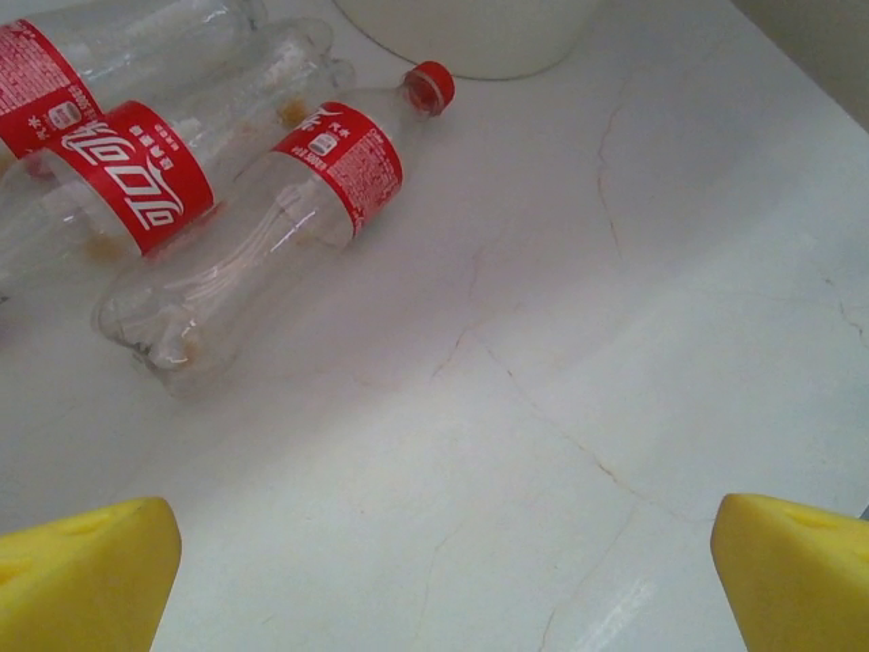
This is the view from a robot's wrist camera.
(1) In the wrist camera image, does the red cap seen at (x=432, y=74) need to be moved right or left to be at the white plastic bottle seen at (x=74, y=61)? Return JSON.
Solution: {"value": "left"}
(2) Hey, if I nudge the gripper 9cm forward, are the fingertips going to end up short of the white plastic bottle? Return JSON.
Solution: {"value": true}
